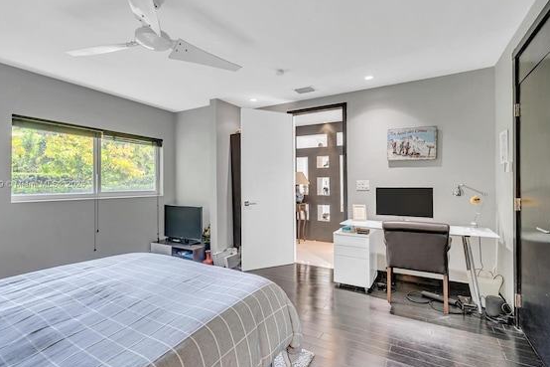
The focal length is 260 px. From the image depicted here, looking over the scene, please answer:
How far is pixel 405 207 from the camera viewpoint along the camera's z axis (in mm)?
3260

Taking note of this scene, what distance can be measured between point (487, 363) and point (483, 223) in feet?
5.34

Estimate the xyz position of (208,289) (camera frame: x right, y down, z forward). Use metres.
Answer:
(-0.38, 0.61, 1.50)

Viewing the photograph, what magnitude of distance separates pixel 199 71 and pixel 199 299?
253 centimetres

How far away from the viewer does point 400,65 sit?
9.29 ft

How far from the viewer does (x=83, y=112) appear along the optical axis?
352cm

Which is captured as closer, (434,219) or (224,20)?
(224,20)

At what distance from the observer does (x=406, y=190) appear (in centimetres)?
325

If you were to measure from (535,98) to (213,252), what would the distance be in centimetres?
386

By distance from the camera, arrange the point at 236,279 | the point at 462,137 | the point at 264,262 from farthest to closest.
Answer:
the point at 264,262 → the point at 462,137 → the point at 236,279

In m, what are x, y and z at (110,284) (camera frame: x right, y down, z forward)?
(-0.99, 0.61, 1.56)

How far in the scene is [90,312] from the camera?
1.25 meters

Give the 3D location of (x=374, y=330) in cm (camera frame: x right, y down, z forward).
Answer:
(84, 124, 219)

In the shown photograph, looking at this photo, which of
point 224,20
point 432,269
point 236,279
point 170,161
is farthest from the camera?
point 170,161

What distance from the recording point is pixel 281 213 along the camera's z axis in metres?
4.00

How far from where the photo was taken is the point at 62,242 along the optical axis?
327 centimetres

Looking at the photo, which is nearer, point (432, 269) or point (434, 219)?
point (432, 269)

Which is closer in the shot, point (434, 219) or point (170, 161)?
point (434, 219)

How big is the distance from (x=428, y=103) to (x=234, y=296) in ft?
10.4

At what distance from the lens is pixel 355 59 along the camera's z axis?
8.84 ft

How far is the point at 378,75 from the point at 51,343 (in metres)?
3.52

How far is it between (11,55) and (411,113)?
4399 millimetres

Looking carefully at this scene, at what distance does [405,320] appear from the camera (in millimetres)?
2352
